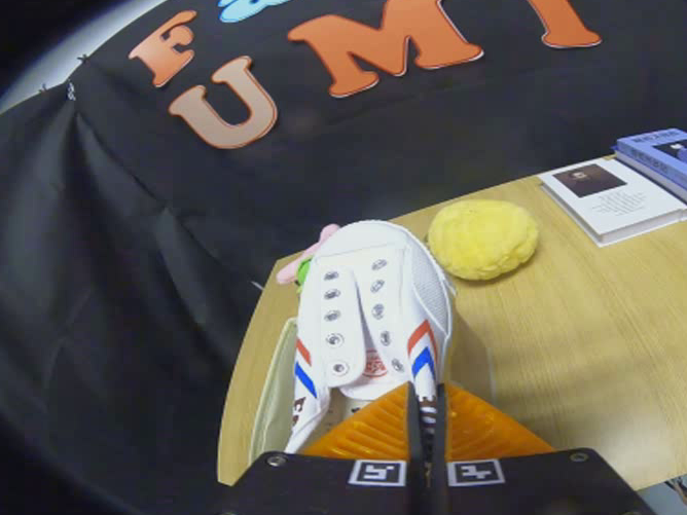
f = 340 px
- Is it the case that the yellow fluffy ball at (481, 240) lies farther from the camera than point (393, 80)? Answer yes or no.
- no
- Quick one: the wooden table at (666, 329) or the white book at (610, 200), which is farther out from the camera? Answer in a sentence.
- That would be the white book.
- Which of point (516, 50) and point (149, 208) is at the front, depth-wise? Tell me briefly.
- Point (516, 50), by the look of it.
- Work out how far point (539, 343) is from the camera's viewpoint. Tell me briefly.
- Roughly 32.7 centimetres from the viewpoint.
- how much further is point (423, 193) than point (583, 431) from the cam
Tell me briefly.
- About 59.6 centimetres.
